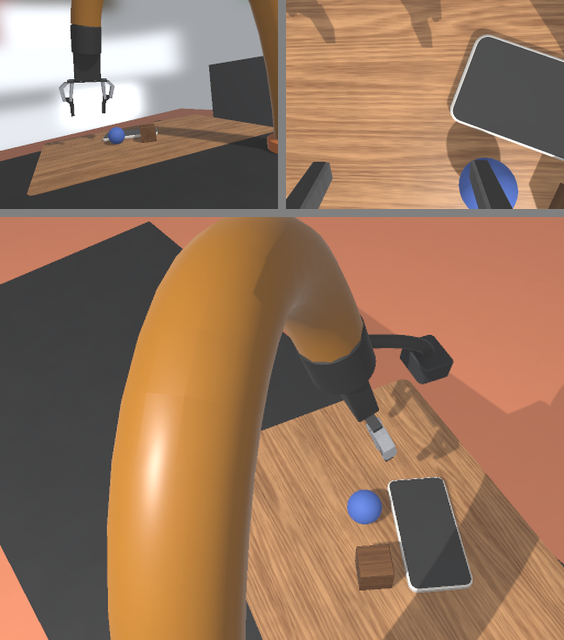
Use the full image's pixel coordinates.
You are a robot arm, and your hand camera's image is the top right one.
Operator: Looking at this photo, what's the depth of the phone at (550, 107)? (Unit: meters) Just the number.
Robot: 0.179
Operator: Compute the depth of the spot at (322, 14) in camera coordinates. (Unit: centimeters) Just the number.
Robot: 18.6
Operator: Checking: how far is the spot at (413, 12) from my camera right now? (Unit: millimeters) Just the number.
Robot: 183
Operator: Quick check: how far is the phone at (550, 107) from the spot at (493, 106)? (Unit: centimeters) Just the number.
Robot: 4.3
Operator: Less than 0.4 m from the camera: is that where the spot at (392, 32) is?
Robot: yes
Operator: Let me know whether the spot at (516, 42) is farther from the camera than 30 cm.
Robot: no
